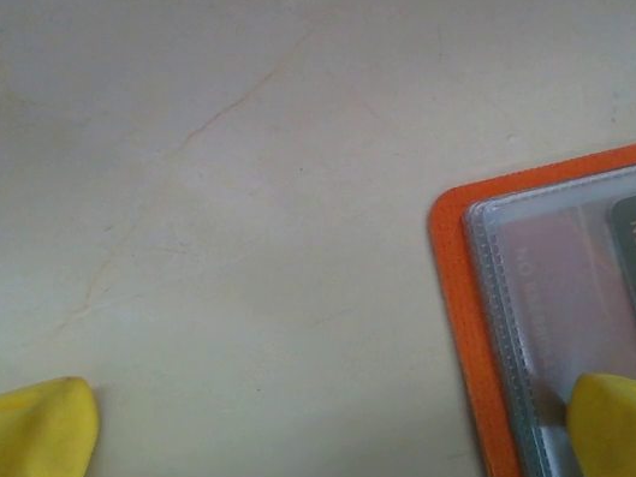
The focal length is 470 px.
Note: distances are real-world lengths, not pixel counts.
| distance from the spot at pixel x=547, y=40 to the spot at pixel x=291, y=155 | 0.06 m |
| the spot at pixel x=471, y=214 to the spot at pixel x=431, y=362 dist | 0.03 m |
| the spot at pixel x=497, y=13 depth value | 0.10 m |
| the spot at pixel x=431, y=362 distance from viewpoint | 0.10 m |
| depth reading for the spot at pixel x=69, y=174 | 0.10 m |
